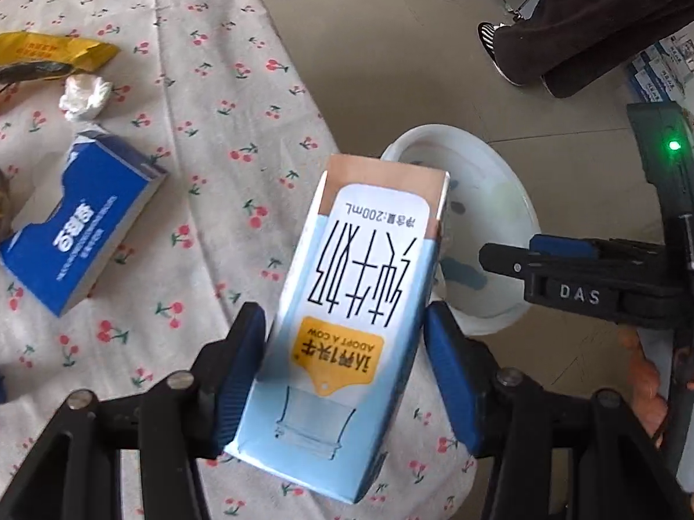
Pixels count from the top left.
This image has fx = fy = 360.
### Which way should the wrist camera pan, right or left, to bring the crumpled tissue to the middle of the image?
left

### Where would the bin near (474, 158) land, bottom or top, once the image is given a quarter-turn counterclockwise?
top

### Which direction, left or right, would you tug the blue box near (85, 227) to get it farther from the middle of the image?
left

